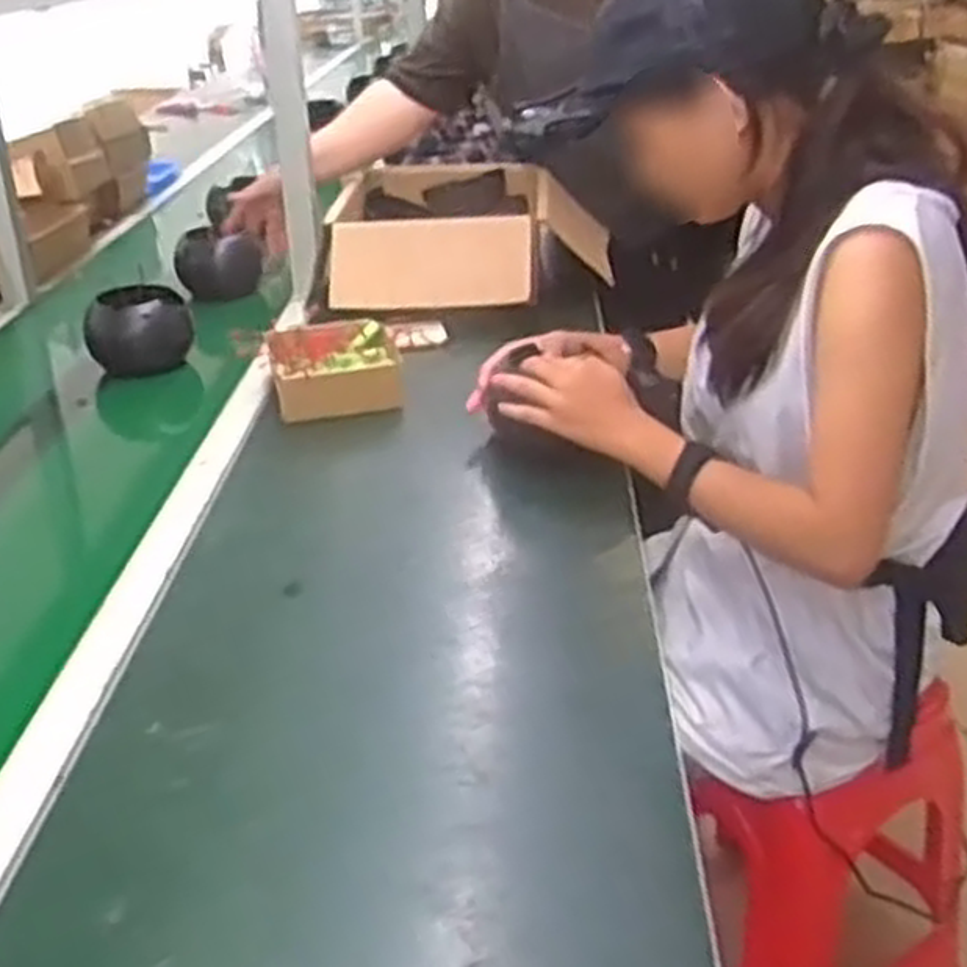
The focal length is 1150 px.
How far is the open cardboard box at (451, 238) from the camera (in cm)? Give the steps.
Endpoints: (327, 242), (608, 233)
Real size ≈ 40.1 cm
Size in pixels = √((608 − 327)² + (242 − 233)²) = 281 px
Distance from the camera = focal length × real size ÷ size in pixels = 1150 × 40.1 ÷ 281 = 164.1 cm
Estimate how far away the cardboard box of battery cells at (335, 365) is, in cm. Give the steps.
Endpoints: (272, 378), (400, 360)
Real size ≈ 14.9 cm
Size in pixels = √((400 − 272)² + (378 − 360)²) = 129 px
Distance from the camera = focal length × real size ÷ size in pixels = 1150 × 14.9 ÷ 129 = 132.8 cm
